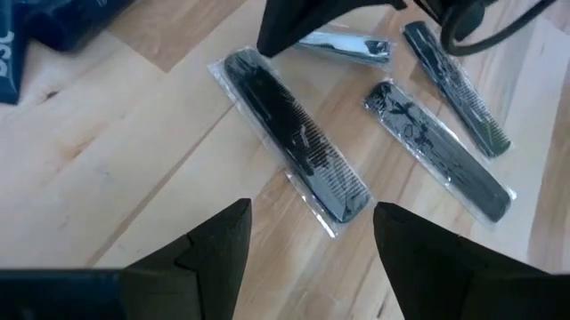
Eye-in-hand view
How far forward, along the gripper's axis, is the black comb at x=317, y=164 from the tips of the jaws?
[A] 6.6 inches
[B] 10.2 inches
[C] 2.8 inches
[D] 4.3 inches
[C] 2.8 inches
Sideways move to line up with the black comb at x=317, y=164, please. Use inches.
0.4 inches right
